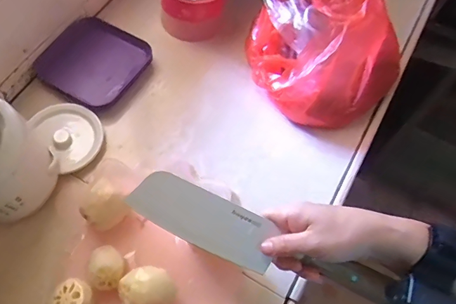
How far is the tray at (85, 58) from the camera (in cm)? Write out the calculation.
Opposite edges: (123, 30), (65, 96)
Physical size ≈ 13.8 cm
Apparent size = √((123 − 65)² + (96 − 30)²) = 88 px
Focal length ≈ 390 px
Depth = focal length × physical size / apparent size = 390 × 13.8 / 88 = 61.2 cm
